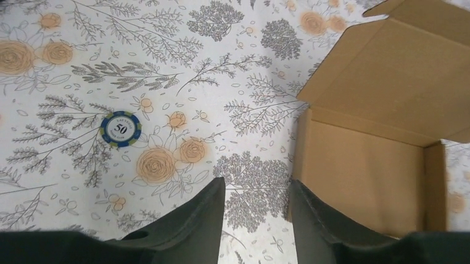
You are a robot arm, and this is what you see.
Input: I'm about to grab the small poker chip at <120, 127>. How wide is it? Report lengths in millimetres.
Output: roughly 40 millimetres
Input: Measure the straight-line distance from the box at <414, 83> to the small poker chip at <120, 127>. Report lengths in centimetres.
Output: Best guess: 30.5 centimetres.
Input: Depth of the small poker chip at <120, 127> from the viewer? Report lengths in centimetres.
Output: The camera is 27.9 centimetres from the small poker chip at <120, 127>.
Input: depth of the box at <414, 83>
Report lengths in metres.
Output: Roughly 0.261 metres from the viewpoint.
